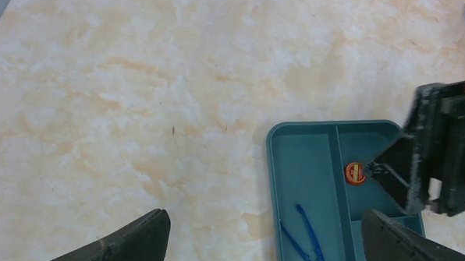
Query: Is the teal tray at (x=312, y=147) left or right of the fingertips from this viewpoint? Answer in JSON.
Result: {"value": "right"}
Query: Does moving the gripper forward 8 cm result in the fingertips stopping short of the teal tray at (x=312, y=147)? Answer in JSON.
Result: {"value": true}
